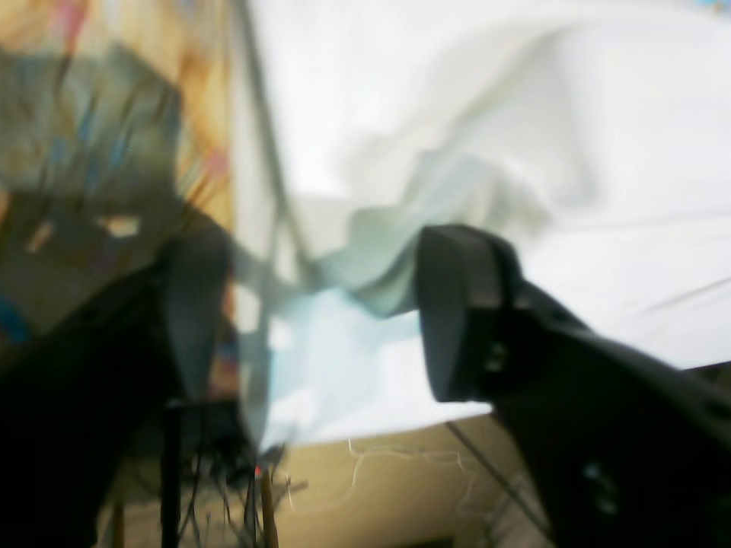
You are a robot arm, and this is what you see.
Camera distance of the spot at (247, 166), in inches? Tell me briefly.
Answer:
Approximately 4.3 inches.
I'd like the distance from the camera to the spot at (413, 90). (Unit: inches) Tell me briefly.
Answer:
Estimated at 4.6 inches.
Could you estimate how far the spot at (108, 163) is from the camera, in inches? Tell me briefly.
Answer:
Approximately 3.9 inches.
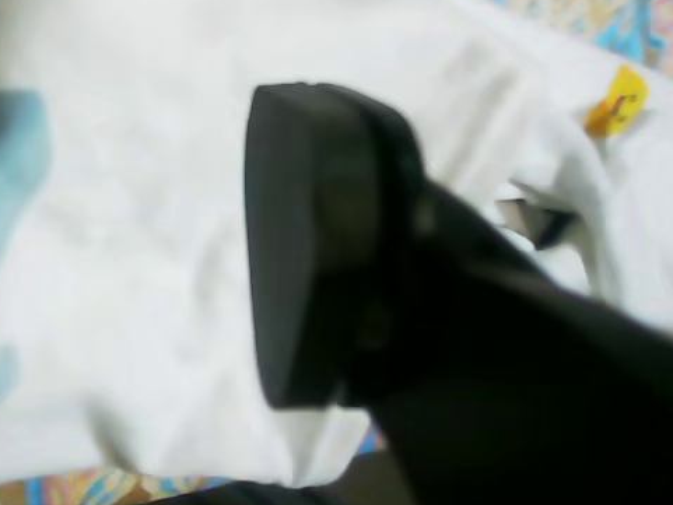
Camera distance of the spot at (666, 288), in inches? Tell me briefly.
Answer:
Approximately 18.9 inches.
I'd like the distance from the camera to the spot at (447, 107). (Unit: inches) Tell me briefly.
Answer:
Estimated at 10.3 inches.
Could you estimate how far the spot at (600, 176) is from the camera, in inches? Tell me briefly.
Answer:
Approximately 14.7 inches.
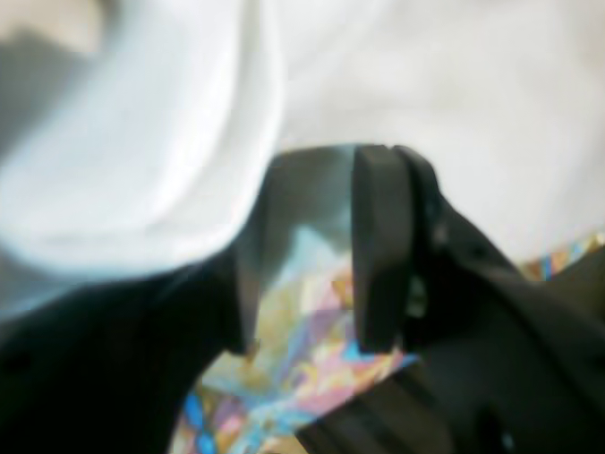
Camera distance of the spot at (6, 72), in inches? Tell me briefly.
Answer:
Approximately 3.9 inches.
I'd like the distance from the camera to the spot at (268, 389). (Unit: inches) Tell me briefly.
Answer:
Estimated at 6.6 inches.
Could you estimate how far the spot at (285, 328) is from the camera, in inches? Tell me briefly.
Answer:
Approximately 6.4 inches.
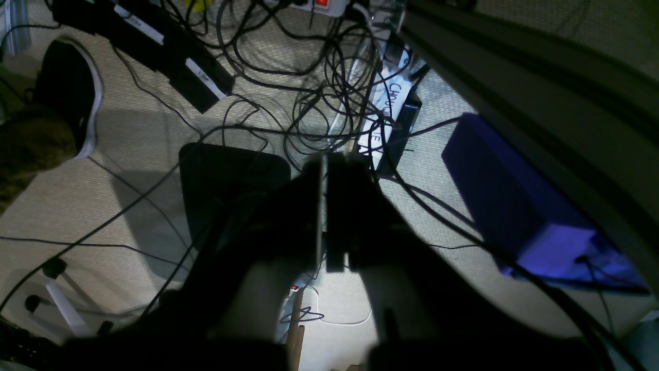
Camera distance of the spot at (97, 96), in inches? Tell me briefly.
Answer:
Approximately 29.5 inches.
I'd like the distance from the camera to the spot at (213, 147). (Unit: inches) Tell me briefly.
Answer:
Estimated at 32.4 inches.
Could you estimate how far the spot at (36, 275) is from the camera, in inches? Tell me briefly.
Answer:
Approximately 46.6 inches.
